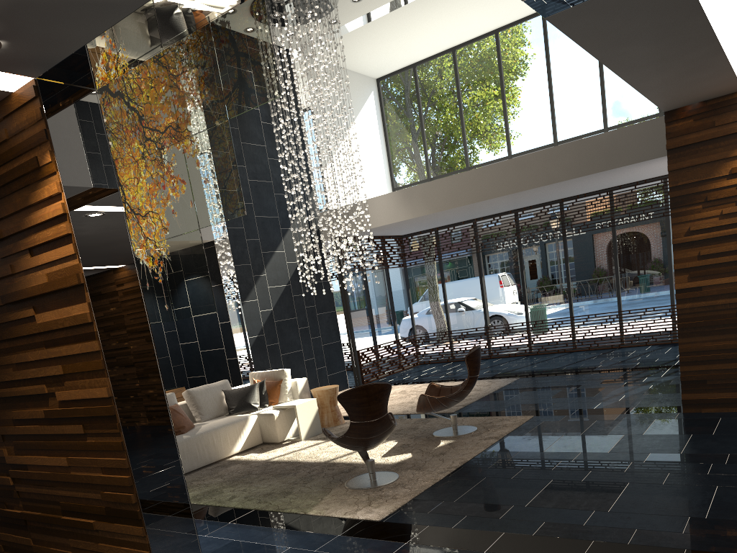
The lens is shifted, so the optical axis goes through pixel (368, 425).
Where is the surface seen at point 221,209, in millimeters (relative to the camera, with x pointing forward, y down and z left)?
(4050, -1412, 960)

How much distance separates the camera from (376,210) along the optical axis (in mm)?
10873

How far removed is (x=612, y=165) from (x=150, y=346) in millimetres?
7678

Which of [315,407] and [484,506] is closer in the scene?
[484,506]

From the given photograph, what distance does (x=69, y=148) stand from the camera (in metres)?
2.96

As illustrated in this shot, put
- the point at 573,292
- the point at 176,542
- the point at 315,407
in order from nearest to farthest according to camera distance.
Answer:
the point at 176,542
the point at 315,407
the point at 573,292

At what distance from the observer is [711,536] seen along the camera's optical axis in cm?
346

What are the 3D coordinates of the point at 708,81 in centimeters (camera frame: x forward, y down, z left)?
(479, -266, -263)

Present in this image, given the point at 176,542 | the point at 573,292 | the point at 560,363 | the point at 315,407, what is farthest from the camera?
the point at 573,292

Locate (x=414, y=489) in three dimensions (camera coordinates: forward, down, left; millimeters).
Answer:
(5119, 524, -377)

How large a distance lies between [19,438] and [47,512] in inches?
19.1

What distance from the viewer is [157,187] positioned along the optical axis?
4.34m

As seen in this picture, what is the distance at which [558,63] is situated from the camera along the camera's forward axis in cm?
1077

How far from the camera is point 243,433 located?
757 centimetres

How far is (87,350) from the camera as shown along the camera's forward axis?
310 cm

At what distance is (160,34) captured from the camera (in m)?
2.62

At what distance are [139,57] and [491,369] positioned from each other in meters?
9.11

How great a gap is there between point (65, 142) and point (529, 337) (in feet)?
34.1

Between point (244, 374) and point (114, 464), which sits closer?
point (114, 464)

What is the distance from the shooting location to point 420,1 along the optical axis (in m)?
9.62

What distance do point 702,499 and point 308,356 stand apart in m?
7.80

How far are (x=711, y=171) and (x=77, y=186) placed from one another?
525 centimetres

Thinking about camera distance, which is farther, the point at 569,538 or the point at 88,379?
the point at 569,538
